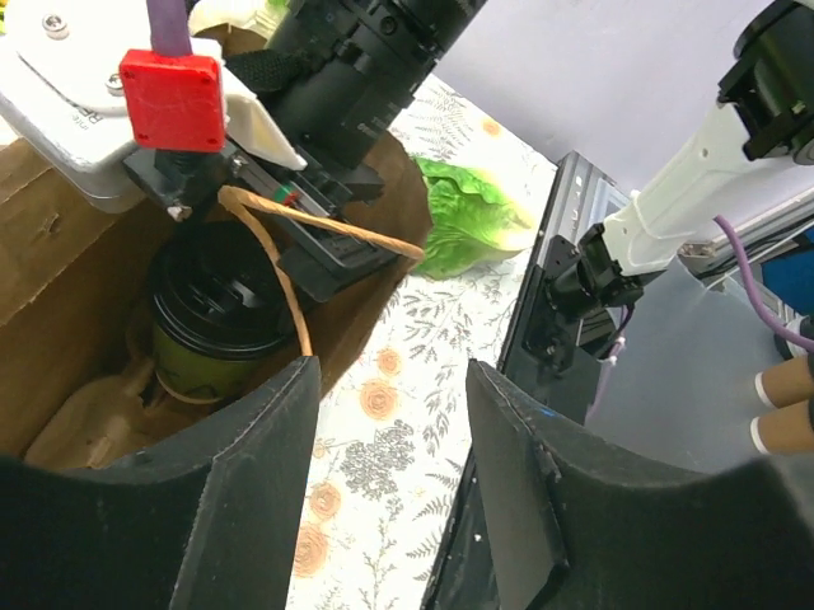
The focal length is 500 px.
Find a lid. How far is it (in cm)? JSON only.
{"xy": [216, 292], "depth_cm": 26.6}
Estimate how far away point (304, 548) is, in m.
0.40
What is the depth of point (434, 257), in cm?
54.5
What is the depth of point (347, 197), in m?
0.18
